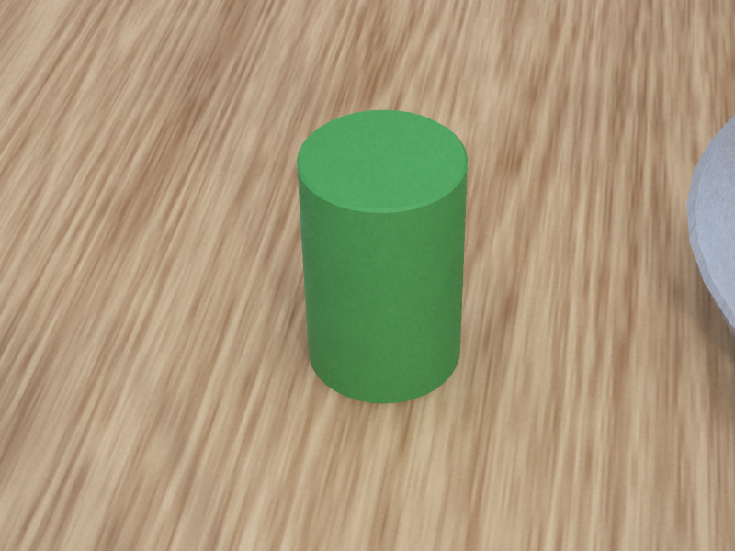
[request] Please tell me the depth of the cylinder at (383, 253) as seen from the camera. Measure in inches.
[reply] I'd say 17.5 in.
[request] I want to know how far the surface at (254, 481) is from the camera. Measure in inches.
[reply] The depth is 18.3 in.
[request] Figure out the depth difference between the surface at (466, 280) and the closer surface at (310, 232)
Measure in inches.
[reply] Close to 3.3 in.
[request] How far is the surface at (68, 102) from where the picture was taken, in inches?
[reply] Around 25.0 in.
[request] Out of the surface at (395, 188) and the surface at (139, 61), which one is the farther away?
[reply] The surface at (139, 61) is more distant.
